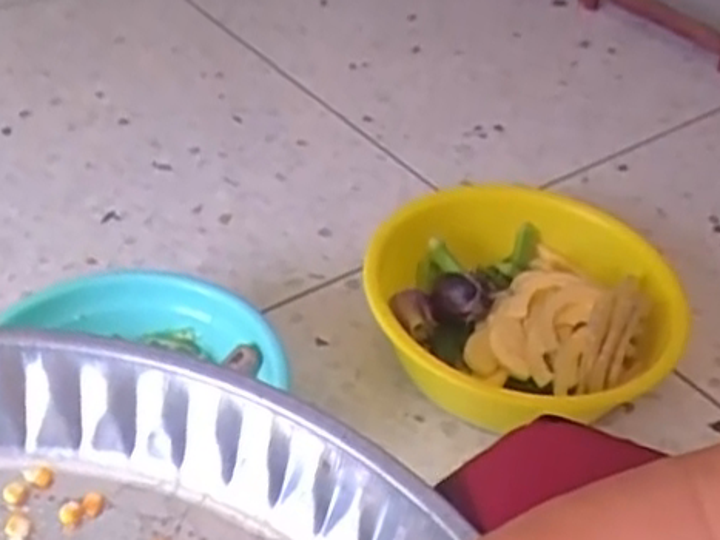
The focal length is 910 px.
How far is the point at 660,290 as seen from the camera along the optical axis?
1.106m

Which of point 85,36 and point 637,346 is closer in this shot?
point 637,346

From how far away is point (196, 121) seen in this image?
1511 millimetres

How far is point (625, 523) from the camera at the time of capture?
1.008 ft

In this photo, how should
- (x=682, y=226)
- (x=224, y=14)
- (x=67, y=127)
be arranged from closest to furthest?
(x=682, y=226), (x=67, y=127), (x=224, y=14)

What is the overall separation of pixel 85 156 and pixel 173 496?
1.032m

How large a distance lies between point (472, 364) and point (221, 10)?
3.827 ft

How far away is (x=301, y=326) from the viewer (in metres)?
1.115

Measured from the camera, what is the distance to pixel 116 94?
153.6 cm

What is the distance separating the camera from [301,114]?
153.0 centimetres

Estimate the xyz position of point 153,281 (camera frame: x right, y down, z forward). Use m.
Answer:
(-0.219, 0.012, 0.976)

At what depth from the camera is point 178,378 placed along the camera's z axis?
1.405 ft

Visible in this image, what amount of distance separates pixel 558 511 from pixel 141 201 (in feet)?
3.512

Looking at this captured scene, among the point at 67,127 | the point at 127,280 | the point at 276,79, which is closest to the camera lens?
the point at 127,280

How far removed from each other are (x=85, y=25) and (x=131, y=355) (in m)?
1.462

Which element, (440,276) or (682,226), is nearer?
(440,276)

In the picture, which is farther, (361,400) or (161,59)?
(161,59)

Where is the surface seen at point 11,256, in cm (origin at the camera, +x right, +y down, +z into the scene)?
(-45.0, -1.7, 119.4)

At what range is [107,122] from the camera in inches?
57.90

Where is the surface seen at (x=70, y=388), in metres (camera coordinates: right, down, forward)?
(-0.138, 0.056, 0.439)

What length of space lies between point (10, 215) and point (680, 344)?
89.1 cm

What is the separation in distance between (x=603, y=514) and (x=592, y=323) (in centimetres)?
71.4

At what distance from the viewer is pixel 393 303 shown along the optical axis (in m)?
1.048
